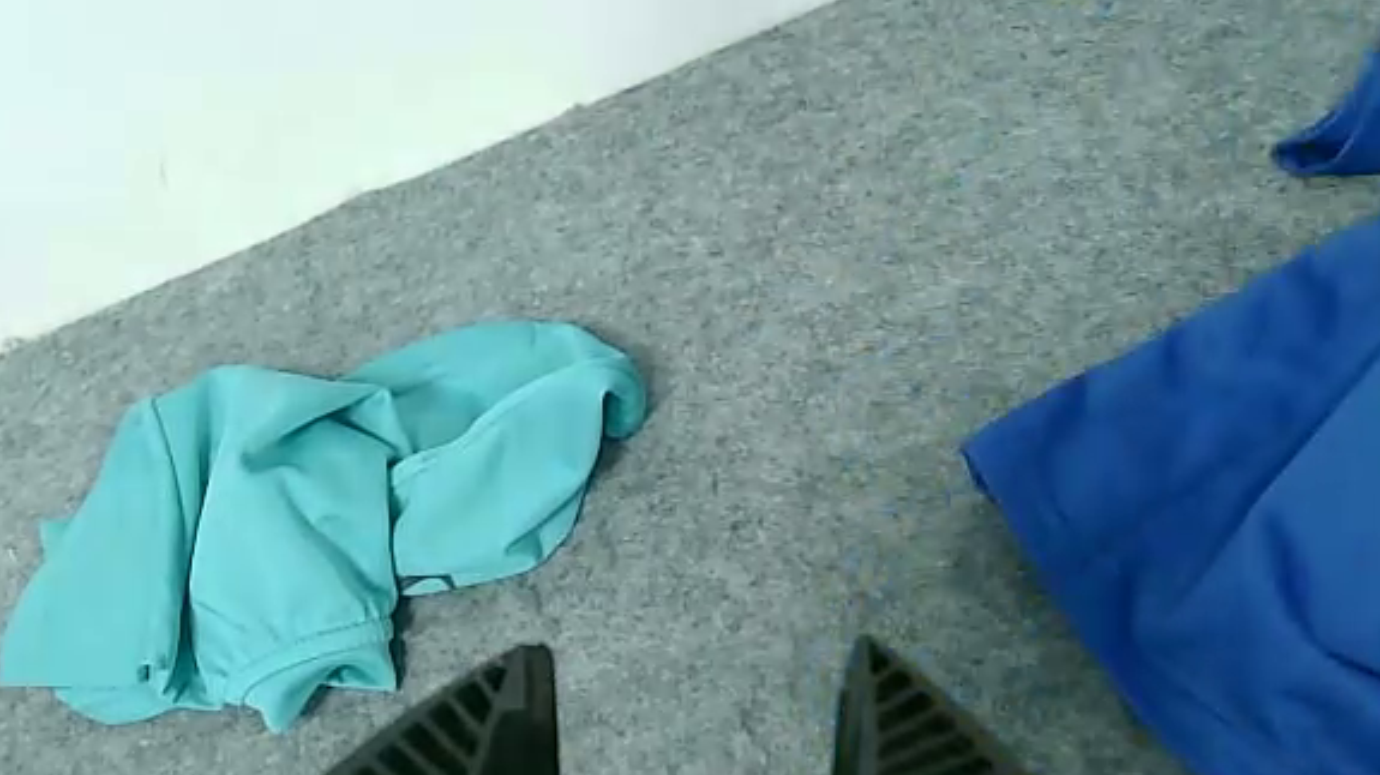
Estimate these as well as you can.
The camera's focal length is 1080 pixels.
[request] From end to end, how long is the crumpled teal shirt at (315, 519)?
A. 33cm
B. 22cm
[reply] B.
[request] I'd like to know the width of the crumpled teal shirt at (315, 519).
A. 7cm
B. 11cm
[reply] B.
